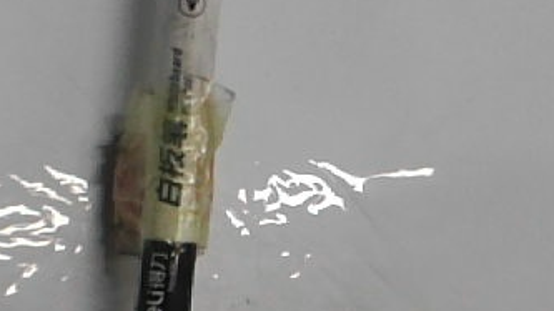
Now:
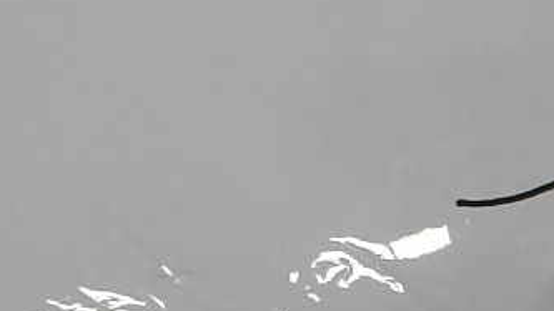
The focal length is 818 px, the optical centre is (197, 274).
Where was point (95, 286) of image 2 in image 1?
[61, 168]
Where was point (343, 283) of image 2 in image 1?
[313, 209]
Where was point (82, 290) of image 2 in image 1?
[47, 169]
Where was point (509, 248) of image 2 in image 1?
[476, 202]
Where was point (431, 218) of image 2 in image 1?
[409, 158]
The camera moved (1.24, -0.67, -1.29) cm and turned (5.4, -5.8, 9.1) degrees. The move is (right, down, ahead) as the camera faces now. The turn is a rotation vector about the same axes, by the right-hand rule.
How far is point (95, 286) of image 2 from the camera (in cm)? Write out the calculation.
Match in image 1: (61, 168)
Lens distortion: small
Without the rotation = (61, 168) rotated by (-5.4, 5.8, -9.1) degrees = (137, 262)
Shift in x = 137 − 95 = 42 px
Pixels from centre = 137 − 197 = -60 px
Depth = (focal length × move right − pixels from centre × move ahead) ÷ shift = (818 × 1.24 − (-60) × (-1.29)) ÷ 42 = (1014.32 − 77.4) ÷ 42 = 936.92 ÷ 42 = 22.3 cm
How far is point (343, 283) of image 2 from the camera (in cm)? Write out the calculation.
Match in image 1: (313, 209)
Lens distortion: small
Without the rotation = (313, 209) rotated by (-5.4, 5.8, -9.1) degrees = (392, 261)
Shift in x = 392 − 343 = 49 px
Pixels from centre = 392 − 197 = 195 px
Depth = (focal length × move right − pixels from centre × move ahead) ÷ shift = (818 × 1.24 − 195 × (-1.29)) ÷ 49 = (1014.32 − (-251.55)) ÷ 49 = 1265.87 ÷ 49 = 25.8 cm
